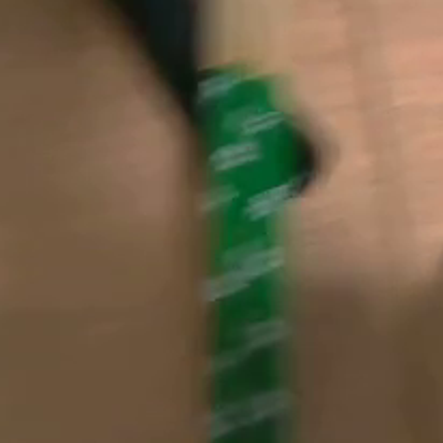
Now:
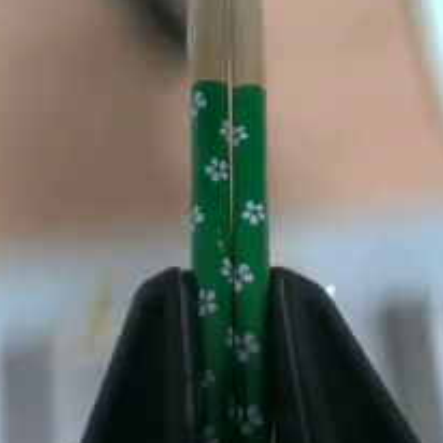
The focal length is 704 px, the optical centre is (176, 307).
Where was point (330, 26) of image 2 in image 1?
out of view
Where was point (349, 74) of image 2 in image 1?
out of view
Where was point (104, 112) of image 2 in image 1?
[80, 312]
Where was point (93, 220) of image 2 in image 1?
out of view
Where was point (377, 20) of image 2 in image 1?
out of view
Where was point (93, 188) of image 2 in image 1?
out of view
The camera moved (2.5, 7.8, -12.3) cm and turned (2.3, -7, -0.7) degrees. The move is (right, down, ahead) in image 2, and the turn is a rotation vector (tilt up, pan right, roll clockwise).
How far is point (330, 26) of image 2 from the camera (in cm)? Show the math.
Match in image 1: out of view, so can't triangulate
Depth ≈ 25.4 cm
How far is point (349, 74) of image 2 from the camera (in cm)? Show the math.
Match in image 1: out of view, so can't triangulate
Depth ≈ 24.8 cm
